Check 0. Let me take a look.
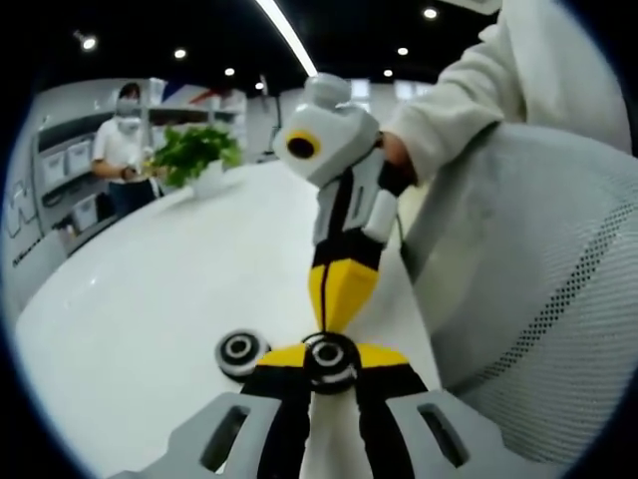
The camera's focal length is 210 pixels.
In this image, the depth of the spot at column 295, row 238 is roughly 13 inches.
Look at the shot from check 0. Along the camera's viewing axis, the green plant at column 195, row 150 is 23 inches out.
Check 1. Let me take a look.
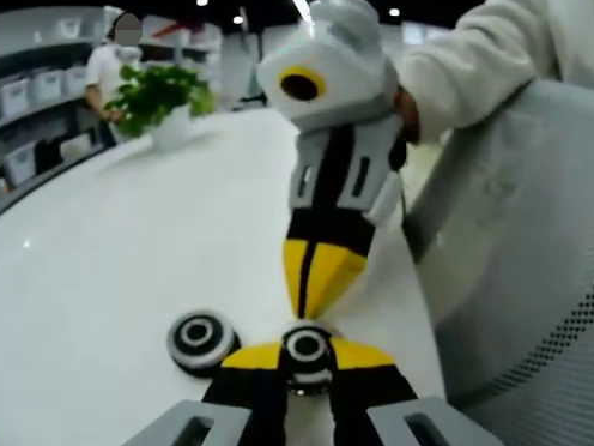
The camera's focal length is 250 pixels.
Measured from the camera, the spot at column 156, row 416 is 4 inches away.
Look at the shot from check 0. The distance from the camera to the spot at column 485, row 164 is 7 inches.
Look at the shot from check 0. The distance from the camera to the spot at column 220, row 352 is 5 inches.
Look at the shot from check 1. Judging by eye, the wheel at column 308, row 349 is 5 inches from the camera.
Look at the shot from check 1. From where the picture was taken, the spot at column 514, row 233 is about 5 inches away.
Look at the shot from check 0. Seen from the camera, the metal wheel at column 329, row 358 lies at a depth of 5 inches.
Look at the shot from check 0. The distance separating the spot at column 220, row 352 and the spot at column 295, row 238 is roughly 9 inches.
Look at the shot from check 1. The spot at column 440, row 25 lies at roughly 132 inches from the camera.
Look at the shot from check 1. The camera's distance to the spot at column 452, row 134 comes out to 9 inches.
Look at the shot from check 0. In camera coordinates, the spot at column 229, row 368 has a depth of 5 inches.
